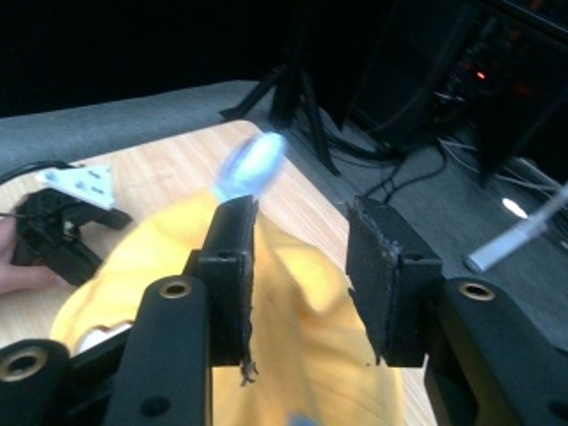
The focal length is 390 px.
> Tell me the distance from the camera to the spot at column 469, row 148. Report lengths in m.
1.91
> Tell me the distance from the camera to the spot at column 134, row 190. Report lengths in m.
0.52
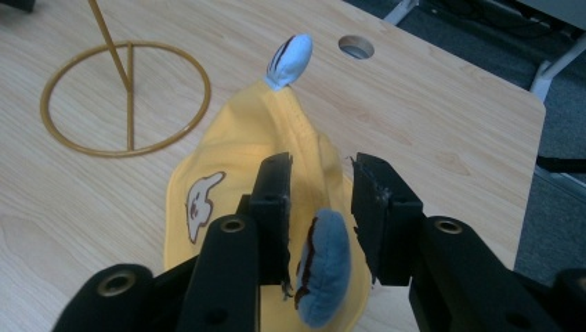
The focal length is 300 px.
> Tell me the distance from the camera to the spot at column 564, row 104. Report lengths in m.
1.33
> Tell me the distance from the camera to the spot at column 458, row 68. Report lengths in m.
0.41
